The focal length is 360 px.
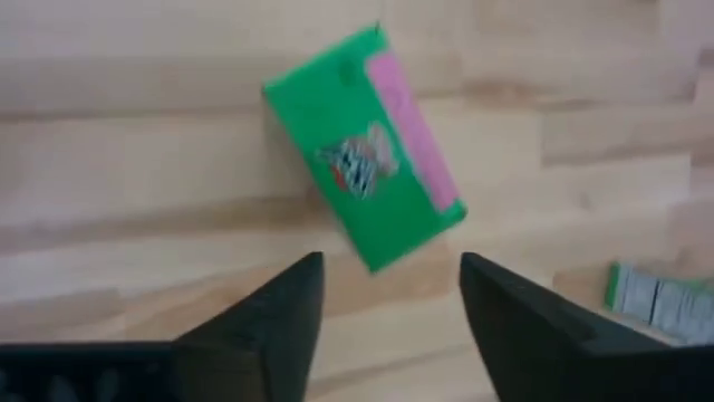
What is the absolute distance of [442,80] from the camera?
247 millimetres

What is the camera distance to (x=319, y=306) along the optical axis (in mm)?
98

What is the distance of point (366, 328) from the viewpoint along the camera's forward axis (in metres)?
0.260

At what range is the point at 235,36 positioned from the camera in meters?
0.208

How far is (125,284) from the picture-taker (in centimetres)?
21.3

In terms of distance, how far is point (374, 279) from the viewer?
25.5 centimetres

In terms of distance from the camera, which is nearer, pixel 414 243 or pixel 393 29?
pixel 414 243

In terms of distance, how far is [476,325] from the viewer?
0.306 feet

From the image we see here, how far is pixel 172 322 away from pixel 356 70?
19.8 centimetres

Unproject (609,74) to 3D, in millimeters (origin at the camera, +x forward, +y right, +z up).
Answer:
(286, 200, 104)

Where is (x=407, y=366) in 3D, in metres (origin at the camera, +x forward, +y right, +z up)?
(0.274, 0.036, -0.124)

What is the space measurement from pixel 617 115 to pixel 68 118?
15.13 inches

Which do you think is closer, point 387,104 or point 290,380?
point 290,380

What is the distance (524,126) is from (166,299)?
0.274 metres

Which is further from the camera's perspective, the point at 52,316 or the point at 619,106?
the point at 619,106

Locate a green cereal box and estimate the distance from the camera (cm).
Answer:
(364, 145), 11.3 cm

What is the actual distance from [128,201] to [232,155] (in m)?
0.064

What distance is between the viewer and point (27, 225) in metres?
0.195
